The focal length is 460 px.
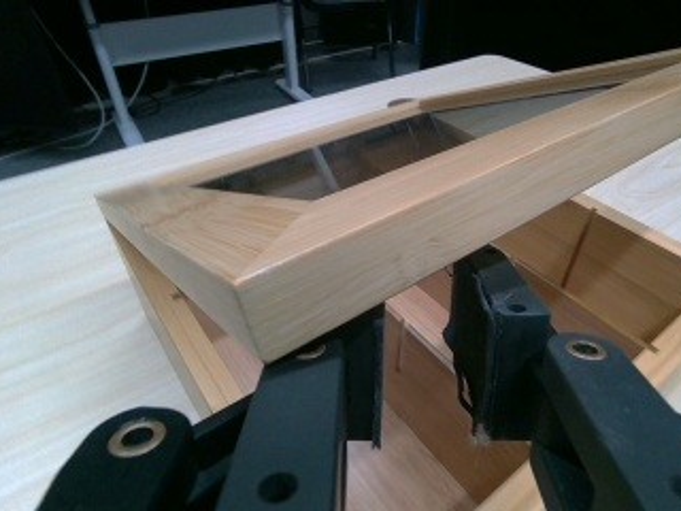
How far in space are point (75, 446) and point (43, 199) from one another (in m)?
0.26

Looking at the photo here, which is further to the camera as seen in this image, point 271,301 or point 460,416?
point 460,416

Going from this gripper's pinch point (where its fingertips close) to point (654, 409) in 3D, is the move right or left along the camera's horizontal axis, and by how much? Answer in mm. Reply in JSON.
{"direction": "right", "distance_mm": 19}

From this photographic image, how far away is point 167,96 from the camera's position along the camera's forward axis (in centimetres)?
227.9

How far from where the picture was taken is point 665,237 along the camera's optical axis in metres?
0.23

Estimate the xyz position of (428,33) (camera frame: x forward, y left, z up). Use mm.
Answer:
(1672, -326, 818)

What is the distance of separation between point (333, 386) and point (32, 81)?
6.643ft

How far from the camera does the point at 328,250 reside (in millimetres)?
69

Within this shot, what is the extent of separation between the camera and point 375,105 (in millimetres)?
556

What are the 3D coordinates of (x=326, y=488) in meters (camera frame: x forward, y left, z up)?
(0.047, 0.001, -0.024)

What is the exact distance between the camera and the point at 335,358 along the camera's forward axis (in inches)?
2.75

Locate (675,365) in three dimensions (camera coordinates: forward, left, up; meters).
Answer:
(0.167, -0.129, -0.042)

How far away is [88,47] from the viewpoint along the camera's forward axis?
206.1 centimetres

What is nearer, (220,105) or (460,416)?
(460,416)

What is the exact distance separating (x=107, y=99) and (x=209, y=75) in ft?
1.68

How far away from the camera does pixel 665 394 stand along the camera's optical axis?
23.9cm

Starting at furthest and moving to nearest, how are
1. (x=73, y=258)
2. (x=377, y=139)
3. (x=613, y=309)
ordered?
(x=73, y=258)
(x=377, y=139)
(x=613, y=309)

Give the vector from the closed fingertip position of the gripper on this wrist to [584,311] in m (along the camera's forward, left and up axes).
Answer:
(0.081, -0.087, -0.017)

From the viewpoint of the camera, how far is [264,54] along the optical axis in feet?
8.57

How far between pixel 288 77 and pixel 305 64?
1.050 feet

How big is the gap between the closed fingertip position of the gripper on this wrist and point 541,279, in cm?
12.1

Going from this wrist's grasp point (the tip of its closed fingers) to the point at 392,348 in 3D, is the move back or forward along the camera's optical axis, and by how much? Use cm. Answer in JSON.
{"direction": "forward", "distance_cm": 9.1}

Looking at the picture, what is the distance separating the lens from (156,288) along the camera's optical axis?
20.8cm

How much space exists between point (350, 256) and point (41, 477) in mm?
230

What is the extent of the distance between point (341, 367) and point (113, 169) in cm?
44.3

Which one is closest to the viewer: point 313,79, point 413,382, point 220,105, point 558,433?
point 558,433

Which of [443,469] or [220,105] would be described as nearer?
[443,469]
